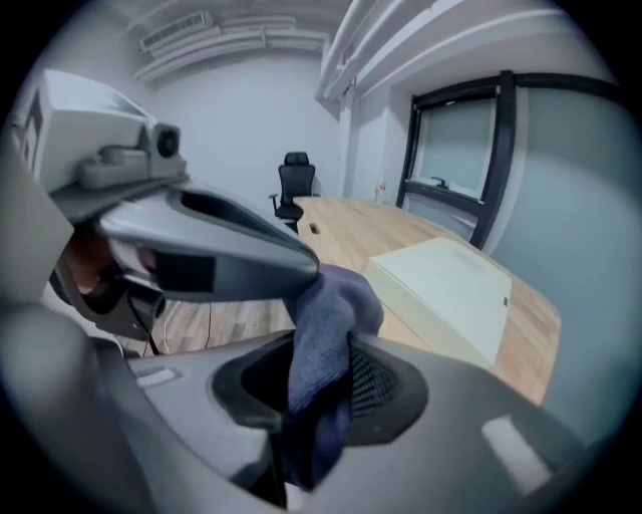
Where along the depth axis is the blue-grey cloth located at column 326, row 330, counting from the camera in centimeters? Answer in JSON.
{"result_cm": 8.0}

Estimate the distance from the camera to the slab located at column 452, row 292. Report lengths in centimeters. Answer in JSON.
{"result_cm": 19.9}

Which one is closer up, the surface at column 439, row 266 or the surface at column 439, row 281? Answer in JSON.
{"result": "surface at column 439, row 281"}

